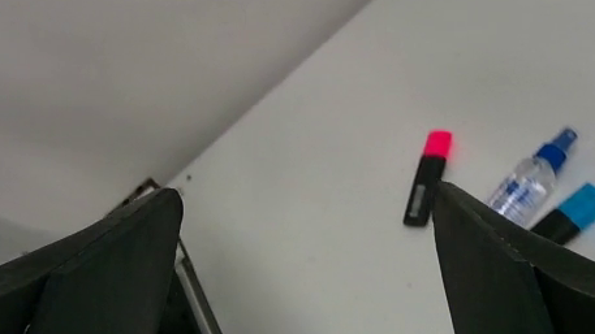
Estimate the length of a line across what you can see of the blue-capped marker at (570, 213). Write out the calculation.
Real size ≈ 2.5 cm
Opposite edges: (561, 202), (583, 229)
Apparent size = sqrt((583 - 561)^2 + (229 - 202)^2) = 35 px
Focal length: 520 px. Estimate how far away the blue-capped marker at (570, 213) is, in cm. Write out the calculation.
Distance = focal length * real size / apparent size = 520 * 2.5 / 35 = 37.1 cm
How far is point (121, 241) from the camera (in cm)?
10.6
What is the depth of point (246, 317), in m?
0.506
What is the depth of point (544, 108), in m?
0.484
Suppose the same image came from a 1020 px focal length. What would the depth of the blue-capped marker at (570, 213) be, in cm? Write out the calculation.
Distance = focal length * real size / apparent size = 1020 * 2.5 / 35 = 72.9 cm
